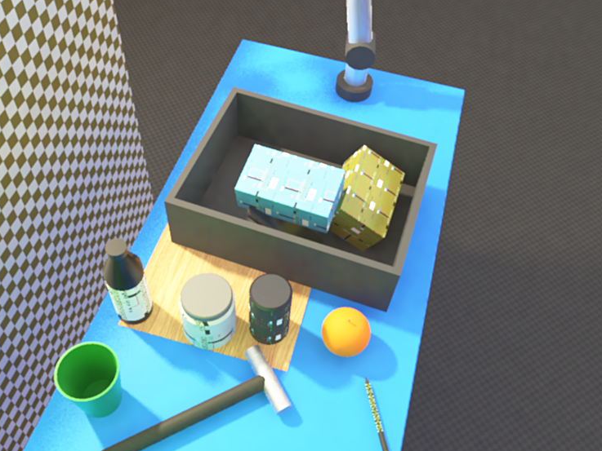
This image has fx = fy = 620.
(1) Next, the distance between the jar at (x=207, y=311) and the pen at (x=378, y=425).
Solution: Around 30.9 cm, point to point.
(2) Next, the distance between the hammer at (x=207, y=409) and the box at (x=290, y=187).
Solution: Around 37.2 cm, point to point.
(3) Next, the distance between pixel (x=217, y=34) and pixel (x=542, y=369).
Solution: Around 187.4 cm, point to point.
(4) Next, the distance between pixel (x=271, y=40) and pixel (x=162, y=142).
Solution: Around 74.4 cm, point to point.
